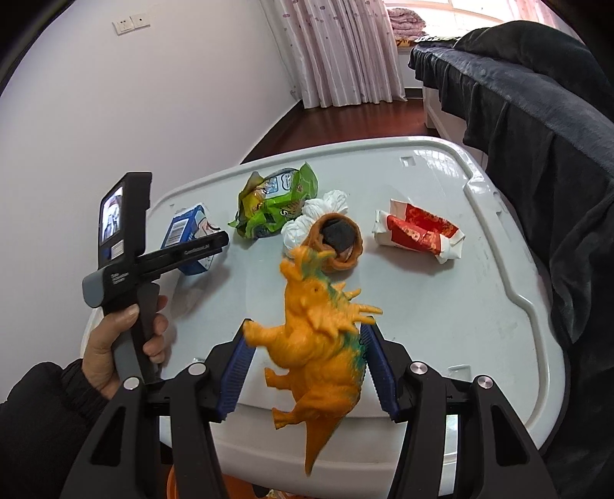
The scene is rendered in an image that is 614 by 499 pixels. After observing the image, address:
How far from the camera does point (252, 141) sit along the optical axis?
45.90 inches

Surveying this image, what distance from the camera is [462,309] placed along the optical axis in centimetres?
16.1

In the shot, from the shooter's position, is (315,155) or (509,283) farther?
(315,155)

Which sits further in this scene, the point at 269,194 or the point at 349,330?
the point at 269,194

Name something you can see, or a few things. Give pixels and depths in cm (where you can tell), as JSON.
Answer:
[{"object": "orange bin", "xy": [173, 480]}, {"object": "dark blanket", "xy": [537, 146]}, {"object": "orange toy dinosaur", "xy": [319, 338], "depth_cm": 9.0}]

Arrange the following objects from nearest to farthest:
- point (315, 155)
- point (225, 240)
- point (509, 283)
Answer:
point (509, 283) < point (225, 240) < point (315, 155)

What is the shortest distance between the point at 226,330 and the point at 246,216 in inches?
5.09

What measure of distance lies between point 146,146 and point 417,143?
0.81m

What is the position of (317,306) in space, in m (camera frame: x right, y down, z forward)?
(0.003, 0.016, 0.093)

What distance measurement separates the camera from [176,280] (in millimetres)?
281

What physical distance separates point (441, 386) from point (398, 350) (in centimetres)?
2.7

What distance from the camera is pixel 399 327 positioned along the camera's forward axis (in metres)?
0.17

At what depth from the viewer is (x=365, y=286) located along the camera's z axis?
0.20 m

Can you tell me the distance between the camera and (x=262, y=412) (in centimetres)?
15.7

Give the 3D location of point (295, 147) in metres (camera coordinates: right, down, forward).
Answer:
(-0.080, -0.699, 1.263)

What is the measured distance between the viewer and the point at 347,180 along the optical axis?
11.86 inches

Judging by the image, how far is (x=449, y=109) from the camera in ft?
1.43
